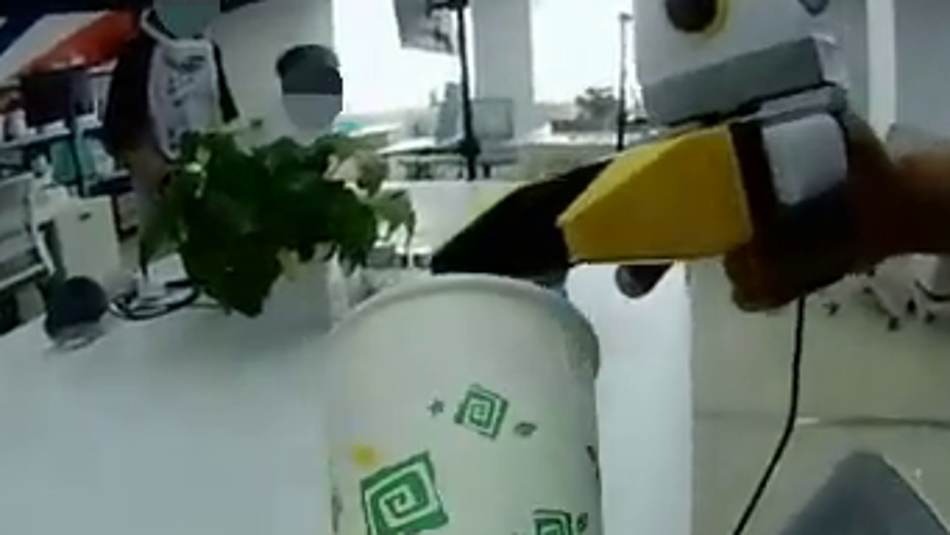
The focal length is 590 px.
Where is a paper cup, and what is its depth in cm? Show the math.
Location: (463, 374)
Opposite edges: (331, 491), (598, 484)
Size in pixels = sqrt((598 - 331)**2 + (491 - 484)**2) = 267 px
Actual size ~ 5.2 cm
Depth = focal length * actual size / size in pixels = 590 * 5.2 / 267 = 11.5 cm
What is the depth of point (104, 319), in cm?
96.7
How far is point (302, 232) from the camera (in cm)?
77.0
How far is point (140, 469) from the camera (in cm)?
53.6
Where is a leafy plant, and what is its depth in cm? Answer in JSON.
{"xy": [246, 213], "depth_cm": 70.7}
